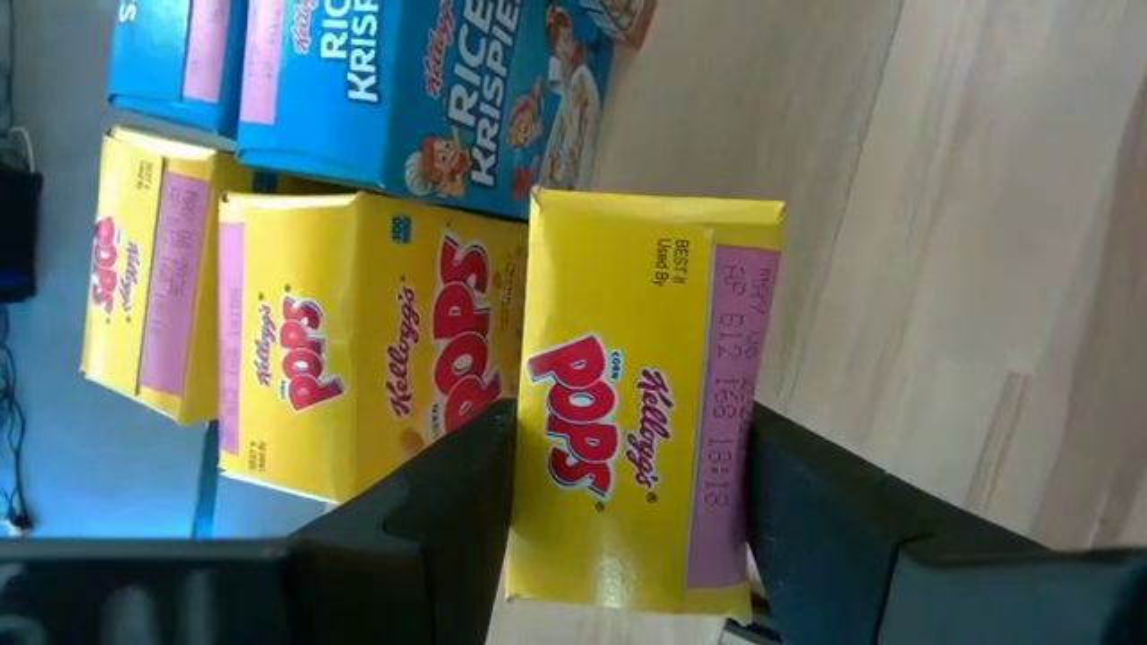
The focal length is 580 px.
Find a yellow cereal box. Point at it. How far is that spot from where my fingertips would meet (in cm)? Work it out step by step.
Where the fingertips would meet: pixel (631, 429), depth ≈ 11.0 cm
Yellow cereal box: pixel (651, 271), depth ≈ 9.1 cm
Forward = object depth − fingertip depth = 9.1 − 11.0 = -1.9 cm
Right of the fingertips ≈ 0.1 cm
Down from the fingertips ≈ -2.8 cm
Straight-line distance = √(forward² + right² + down²) = √((-1.9)² + 0.1² + (-2.8)²) = 3.4 cm
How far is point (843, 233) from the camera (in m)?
0.330
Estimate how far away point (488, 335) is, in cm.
18.0
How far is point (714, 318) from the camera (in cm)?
9.1
